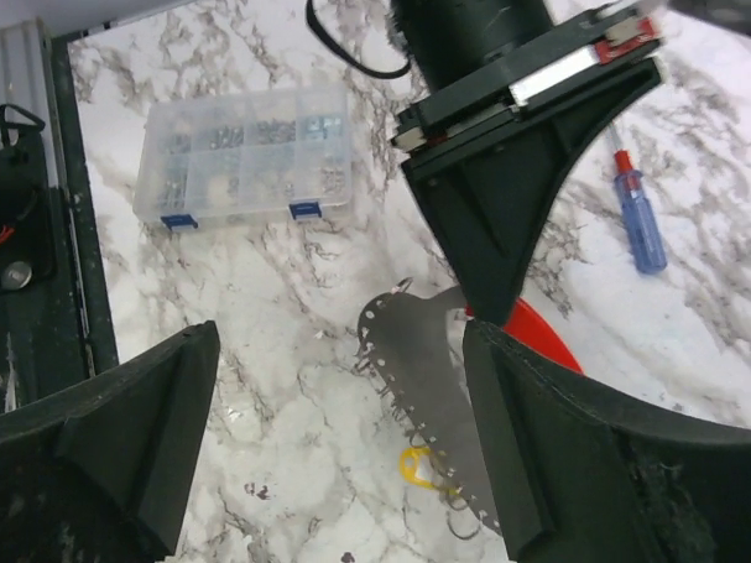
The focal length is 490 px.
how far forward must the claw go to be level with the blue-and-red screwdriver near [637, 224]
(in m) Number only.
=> 0.221
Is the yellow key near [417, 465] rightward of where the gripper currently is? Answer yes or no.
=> yes
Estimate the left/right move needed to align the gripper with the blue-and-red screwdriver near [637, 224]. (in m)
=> right by 0.252
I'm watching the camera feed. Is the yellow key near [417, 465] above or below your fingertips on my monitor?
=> below
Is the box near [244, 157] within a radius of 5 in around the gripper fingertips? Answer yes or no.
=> no
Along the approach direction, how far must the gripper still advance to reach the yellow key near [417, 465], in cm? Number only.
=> 4.4
